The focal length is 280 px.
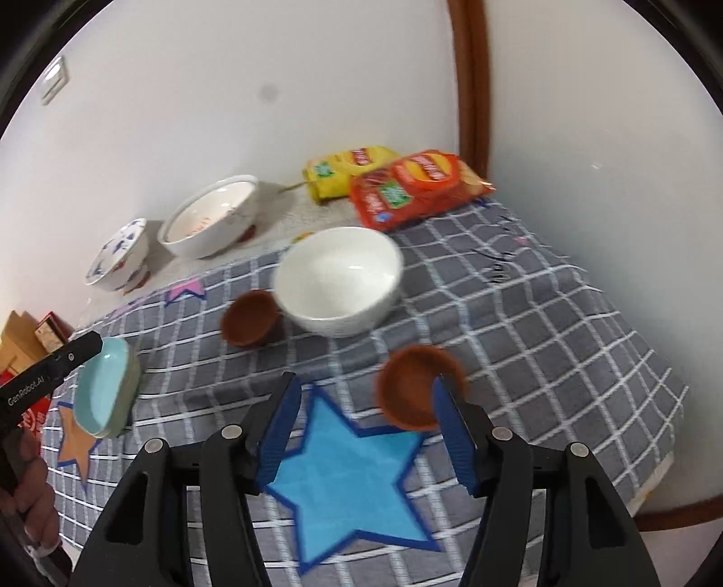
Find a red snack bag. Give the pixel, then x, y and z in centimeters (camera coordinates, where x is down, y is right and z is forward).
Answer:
[416,188], at (-15.7, 6.5, 33.8)

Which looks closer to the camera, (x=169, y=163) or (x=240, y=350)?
(x=240, y=350)

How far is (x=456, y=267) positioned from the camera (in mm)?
303

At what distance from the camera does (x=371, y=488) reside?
183 mm

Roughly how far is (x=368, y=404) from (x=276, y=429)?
15.8 cm

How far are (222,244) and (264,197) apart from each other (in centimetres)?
17.8

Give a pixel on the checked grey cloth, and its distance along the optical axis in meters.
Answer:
[542, 343], 0.231 meters

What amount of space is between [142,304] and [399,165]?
444 mm

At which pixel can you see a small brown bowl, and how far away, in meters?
(249,319), 0.290 meters

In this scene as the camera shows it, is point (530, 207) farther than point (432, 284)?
Yes

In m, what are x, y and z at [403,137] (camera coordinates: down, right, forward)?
(-0.357, 0.076, 0.503)

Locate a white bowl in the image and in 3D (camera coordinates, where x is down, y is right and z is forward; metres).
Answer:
[339, 280], at (-0.029, -0.029, 0.296)

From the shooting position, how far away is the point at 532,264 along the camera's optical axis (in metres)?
0.272

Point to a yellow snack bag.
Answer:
(350, 172)

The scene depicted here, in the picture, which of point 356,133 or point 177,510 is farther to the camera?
point 356,133

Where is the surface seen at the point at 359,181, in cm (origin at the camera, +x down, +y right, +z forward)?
(-17.5, -1.1, 35.7)

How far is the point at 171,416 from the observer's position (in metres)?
0.231

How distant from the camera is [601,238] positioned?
12.31 inches

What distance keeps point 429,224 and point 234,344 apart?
0.946ft

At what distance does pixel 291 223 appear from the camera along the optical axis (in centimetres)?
41.9

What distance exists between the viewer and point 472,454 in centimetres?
6.6

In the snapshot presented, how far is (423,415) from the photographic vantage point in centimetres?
20.9
